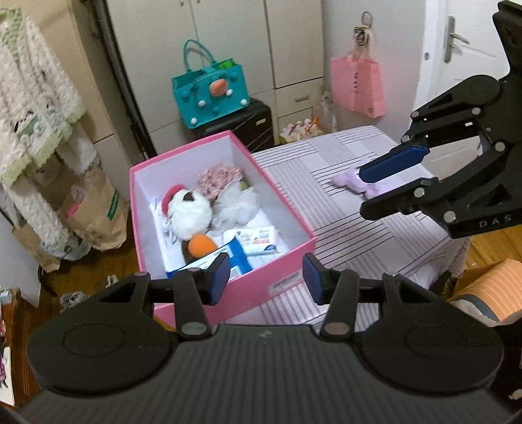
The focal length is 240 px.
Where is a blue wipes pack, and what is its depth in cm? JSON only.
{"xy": [238, 258], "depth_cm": 32.9}
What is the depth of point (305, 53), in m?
1.119
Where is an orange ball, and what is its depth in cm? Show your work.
Position in the image: (201, 245)
Edges: (189, 253), (210, 238)
Apparent size = √((210 − 189)² + (253 − 238)²) = 26 px
True size ≈ 4.0 cm
Depth = focal length × true size ÷ apparent size = 240 × 4.0 ÷ 26 = 36.9 cm
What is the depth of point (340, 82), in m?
1.062
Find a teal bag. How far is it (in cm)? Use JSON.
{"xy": [212, 95], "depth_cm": 85.4}
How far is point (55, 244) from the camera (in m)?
0.637
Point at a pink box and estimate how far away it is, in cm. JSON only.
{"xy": [287, 254], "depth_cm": 25.0}
